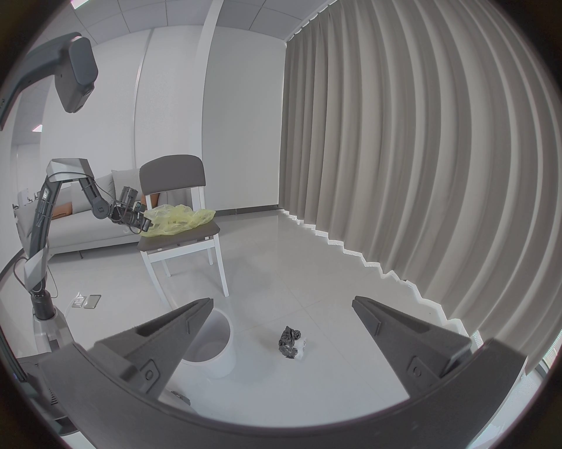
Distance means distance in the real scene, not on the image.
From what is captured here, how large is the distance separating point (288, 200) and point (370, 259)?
1439 mm

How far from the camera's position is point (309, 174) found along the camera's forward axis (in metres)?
1.68

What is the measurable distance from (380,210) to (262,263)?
0.99 m

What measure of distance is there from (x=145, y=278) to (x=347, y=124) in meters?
2.03

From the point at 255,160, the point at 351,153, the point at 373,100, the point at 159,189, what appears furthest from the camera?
the point at 255,160

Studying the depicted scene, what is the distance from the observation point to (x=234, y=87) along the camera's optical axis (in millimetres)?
1604

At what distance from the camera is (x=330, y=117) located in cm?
126.7

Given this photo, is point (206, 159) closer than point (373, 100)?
No

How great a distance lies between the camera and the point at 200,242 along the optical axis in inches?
25.72

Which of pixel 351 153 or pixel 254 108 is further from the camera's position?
pixel 254 108

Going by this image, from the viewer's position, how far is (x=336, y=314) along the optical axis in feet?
2.41

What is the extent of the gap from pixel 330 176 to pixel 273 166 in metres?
1.09

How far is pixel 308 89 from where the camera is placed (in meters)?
1.41

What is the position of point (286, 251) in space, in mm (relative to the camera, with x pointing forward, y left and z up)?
(1358, -46, -237)

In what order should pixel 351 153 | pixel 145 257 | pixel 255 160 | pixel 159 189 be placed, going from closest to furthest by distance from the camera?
1. pixel 145 257
2. pixel 159 189
3. pixel 351 153
4. pixel 255 160

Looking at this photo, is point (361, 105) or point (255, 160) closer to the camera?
point (361, 105)

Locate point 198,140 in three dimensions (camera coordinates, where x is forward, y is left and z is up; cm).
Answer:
(111.6, 71.4, 73.1)

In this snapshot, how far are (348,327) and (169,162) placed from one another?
1.34 meters

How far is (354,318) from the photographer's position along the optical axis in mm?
699

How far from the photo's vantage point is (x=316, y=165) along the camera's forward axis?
160.9 centimetres

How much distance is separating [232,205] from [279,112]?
1.59 metres

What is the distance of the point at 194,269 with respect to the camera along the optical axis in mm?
1043

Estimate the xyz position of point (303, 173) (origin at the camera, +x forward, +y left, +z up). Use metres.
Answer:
(1.791, -0.276, 0.629)
